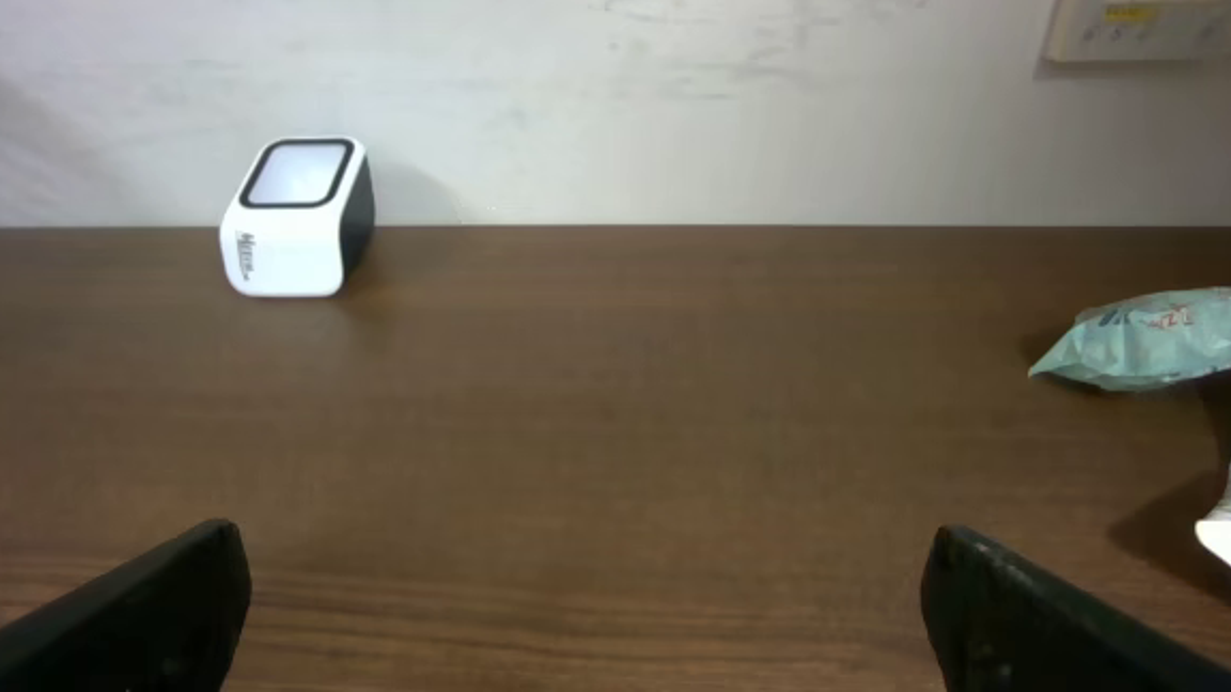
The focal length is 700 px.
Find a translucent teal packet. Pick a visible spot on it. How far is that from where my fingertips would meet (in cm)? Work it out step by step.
Where the fingertips would meet: at (580, 559), depth ≈ 9.5 cm
Translucent teal packet: at (1155, 340), depth ≈ 38.0 cm
Forward = object depth − fingertip depth = 38.0 − 9.5 = 28.5 cm
Right of the fingertips ≈ 31.8 cm
Down from the fingertips ≈ -1.5 cm
Distance = √(forward² + right² + down²) = √(28.5² + 31.8² + (-1.5)²) = 42.7 cm
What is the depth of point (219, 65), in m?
0.581
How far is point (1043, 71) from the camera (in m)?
0.554
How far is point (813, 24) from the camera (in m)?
0.545
